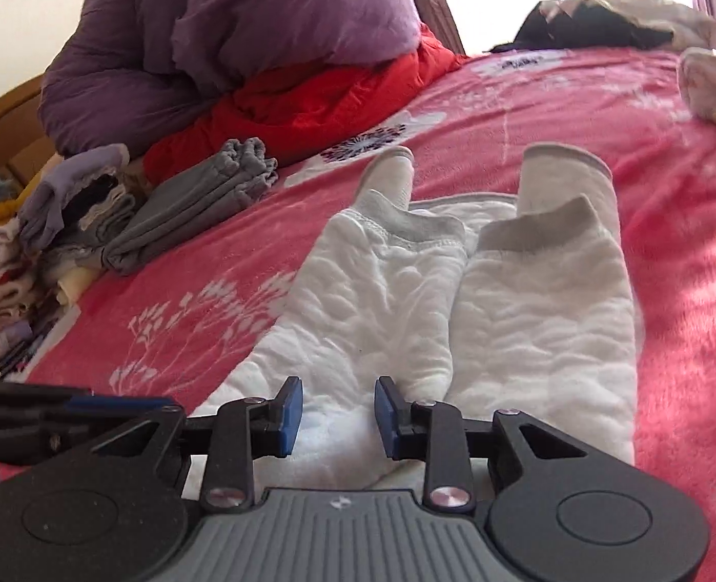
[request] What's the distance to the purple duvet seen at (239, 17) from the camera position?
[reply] Looks like 0.433 meters.
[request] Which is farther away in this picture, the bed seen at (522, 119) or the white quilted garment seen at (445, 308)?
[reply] That's the bed.
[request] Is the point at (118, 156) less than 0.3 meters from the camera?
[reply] no
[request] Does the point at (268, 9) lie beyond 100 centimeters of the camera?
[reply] no
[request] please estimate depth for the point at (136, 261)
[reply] It's 0.443 meters away.
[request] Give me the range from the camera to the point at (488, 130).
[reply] 0.370 meters from the camera.
